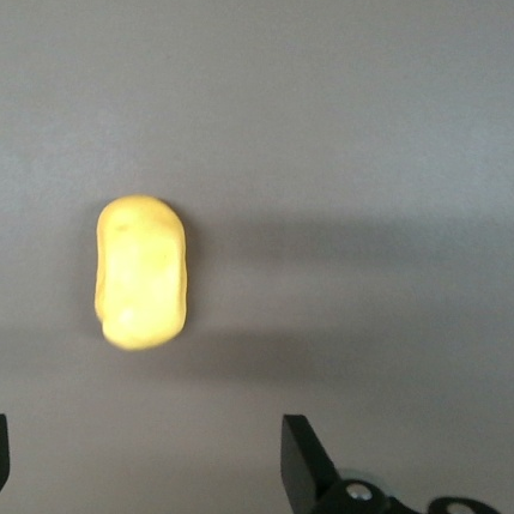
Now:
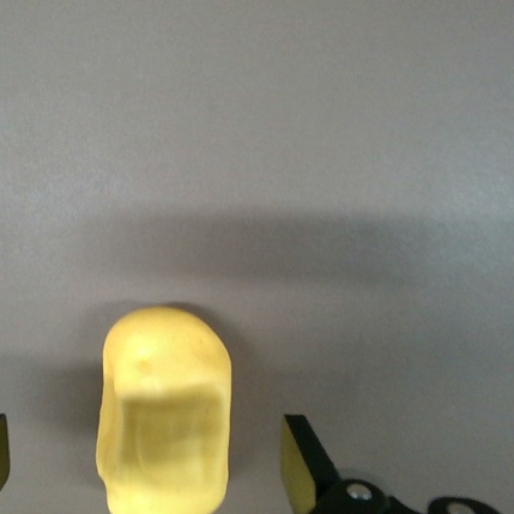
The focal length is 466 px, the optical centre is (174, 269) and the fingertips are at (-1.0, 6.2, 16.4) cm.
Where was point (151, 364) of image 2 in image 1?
[127, 227]
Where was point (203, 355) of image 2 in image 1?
[162, 220]
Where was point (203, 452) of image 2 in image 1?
[163, 289]
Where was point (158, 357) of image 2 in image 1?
[132, 222]
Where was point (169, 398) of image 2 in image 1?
[139, 246]
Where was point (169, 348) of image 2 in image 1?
[139, 215]
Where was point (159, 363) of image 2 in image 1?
[132, 225]
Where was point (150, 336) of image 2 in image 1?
[126, 208]
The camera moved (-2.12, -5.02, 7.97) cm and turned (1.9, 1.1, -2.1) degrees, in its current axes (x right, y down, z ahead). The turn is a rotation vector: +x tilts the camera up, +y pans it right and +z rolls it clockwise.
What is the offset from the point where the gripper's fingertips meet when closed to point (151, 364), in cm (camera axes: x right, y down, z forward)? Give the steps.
Same point in image 1: (127, 227)
Lens distortion: small
Without the rotation = (127, 227) rotated by (-1.9, -1.1, 2.1) degrees = (119, 241)
Shift in y = 241 − 364 = -123 px
Pixels from centre = 241 − 269 = -28 px
Depth = (focal length × move down − pixels from centre × move ahead) ÷ shift = (466 × (-5.02) − (-28) × 7.97) ÷ (-123) = (-2339.32 − (-223.16)) ÷ (-123) = -2116.16 ÷ (-123) = 17.2 cm
Right of the camera = (x − centre x) × depth ÷ focal length = (151 − 174) × 17.2 ÷ 466 = -0.8 cm
Down from the camera = (y − centre y) × depth ÷ focal length = (364 − 269) × 17.2 ÷ 466 = 3.5 cm
Offset = (right, down, depth) − fingertips = (-0.8, 3.5, 17.2) − (-1.0, 6.2, 16.4) = (0.2, -2.7, 0.8) cm
If I closed now, would that point be between the fingertips? no
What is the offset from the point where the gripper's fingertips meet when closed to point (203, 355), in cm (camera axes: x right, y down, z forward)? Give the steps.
Same point in image 1: (162, 220)
Lens distortion: small
Without the rotation = (162, 220) rotated by (-1.9, -1.1, 2.1) degrees = (155, 235)
Shift in y = 235 − 355 = -120 px
Pixels from centre = 235 − 269 = -34 px
Depth = (focal length × move down − pixels from centre × move ahead) ÷ shift = (466 × (-5.02) − (-34) × 7.97) ÷ (-120) = (-2339.32 − (-270.98)) ÷ (-120) = -2068.34 ÷ (-120) = 17.2 cm
Right of the camera = (x − centre x) × depth ÷ focal length = (203 − 174) × 17.2 ÷ 466 = 1.1 cm
Down from the camera = (y − centre y) × depth ÷ focal length = (355 − 269) × 17.2 ÷ 466 = 3.2 cm
Offset = (right, down, depth) − fingertips = (1.1, 3.2, 17.2) − (-1.0, 6.2, 16.4) = (2.1, -3.0, 0.8) cm
If I closed now, would that point be between the fingertips? no
